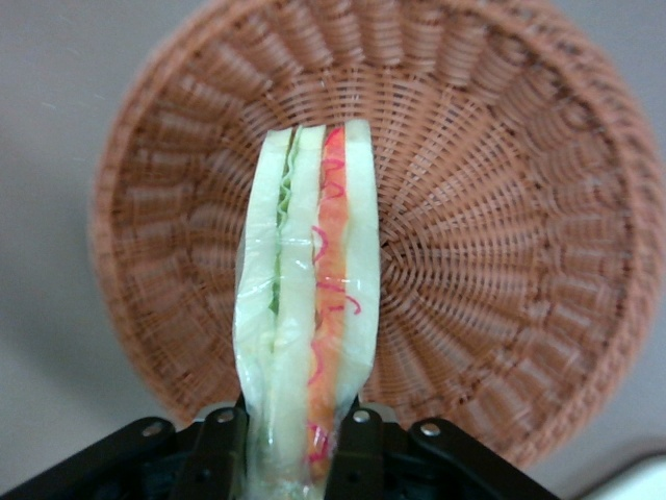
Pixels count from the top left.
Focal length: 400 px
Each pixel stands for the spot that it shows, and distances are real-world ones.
distance the spot at (x=100, y=388) and the spot at (x=409, y=384)
A rough figure will do. Write numbers in words.
Twenty-four centimetres
Can you tell me which is farther away, the spot at (x=60, y=216) or the spot at (x=249, y=444)?
The spot at (x=60, y=216)
basket visible?
Yes
Next, the distance between the sandwich near (x=308, y=303) and the spot at (x=77, y=189). A rough figure will do. Write numbers in words. If it isn't there, say "unknown".
Twenty-two centimetres
